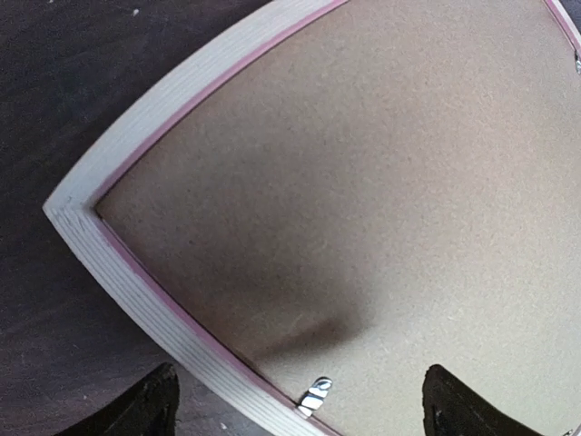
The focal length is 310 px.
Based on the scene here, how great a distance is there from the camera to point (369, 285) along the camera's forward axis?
4.92 inches

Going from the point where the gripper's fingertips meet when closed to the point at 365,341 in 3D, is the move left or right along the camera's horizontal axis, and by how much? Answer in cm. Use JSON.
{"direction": "right", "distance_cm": 2.9}

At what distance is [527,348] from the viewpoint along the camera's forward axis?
5.69 inches

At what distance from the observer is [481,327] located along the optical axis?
0.136 m

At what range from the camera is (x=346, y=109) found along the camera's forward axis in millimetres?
120

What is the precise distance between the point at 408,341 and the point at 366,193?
0.232 feet

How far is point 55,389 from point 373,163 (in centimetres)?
18.9

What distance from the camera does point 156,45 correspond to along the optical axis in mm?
107

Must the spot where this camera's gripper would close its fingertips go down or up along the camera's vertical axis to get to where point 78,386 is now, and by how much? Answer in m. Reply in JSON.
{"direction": "down", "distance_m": 0.025}

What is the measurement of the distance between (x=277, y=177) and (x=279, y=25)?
63 millimetres

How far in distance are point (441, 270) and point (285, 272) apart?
7.2 centimetres

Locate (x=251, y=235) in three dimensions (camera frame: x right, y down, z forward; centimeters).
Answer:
(-1.8, 0.3, 11.7)

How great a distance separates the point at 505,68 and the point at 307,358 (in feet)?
0.617

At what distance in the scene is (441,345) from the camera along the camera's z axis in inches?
5.19

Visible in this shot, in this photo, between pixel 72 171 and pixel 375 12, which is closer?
pixel 72 171

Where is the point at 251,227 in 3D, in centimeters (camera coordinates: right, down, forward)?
(-1.8, 0.0, 11.7)

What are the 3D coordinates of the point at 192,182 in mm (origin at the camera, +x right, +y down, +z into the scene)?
(-41, -17, 113)

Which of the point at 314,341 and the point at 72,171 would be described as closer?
the point at 72,171

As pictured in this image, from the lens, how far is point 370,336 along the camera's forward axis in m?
0.126

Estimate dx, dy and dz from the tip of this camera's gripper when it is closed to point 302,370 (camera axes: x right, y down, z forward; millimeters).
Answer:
(1, 9, 30)

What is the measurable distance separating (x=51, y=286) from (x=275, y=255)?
0.342 feet

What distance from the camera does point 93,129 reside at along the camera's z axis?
0.105 metres

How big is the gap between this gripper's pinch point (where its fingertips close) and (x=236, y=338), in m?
0.037

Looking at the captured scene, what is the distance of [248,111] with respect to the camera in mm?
114
